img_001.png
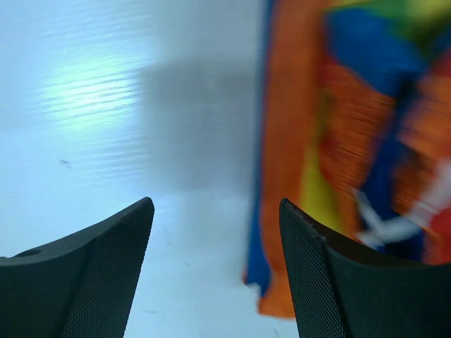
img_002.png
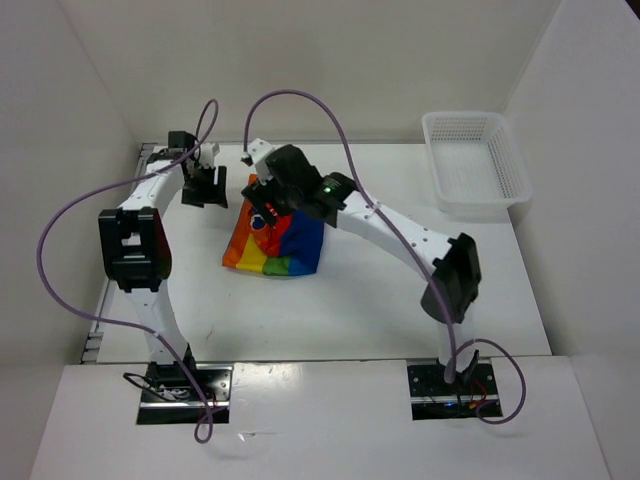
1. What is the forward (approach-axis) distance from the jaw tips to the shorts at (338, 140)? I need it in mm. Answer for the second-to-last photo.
54 millimetres
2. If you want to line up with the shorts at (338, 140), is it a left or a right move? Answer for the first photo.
right
